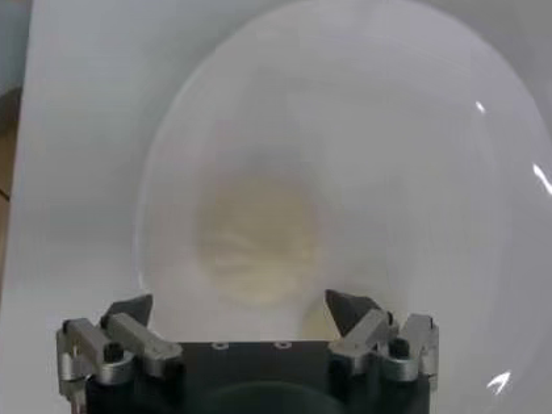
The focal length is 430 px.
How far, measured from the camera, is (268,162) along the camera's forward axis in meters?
0.298

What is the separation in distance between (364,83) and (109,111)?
0.176m

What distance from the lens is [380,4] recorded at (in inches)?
11.93

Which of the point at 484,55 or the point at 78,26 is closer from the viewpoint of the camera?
the point at 78,26

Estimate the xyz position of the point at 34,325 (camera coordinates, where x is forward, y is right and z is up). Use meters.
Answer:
(0.261, -0.155, -0.076)

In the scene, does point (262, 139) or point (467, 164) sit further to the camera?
point (467, 164)

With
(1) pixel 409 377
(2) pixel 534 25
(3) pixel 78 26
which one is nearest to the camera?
(1) pixel 409 377

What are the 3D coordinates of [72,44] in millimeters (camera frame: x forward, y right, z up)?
(261, -130, 104)

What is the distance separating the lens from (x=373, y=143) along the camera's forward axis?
320mm

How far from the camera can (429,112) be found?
32.8 centimetres

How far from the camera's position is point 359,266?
12.68 inches

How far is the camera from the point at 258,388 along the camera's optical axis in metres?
0.139

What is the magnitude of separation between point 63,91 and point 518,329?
1.227 ft

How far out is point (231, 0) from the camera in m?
0.291

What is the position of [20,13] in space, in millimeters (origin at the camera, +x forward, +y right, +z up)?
(704, -449, 341)

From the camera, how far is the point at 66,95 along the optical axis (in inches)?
10.29

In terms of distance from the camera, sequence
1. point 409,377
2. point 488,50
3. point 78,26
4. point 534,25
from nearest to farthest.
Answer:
point 409,377 → point 78,26 → point 488,50 → point 534,25

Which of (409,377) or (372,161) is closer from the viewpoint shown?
(409,377)

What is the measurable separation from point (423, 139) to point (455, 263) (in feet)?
0.315

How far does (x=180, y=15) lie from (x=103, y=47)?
56 millimetres

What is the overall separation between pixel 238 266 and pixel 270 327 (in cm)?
4.9

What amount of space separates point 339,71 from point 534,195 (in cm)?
17.3

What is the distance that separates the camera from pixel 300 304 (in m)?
0.309
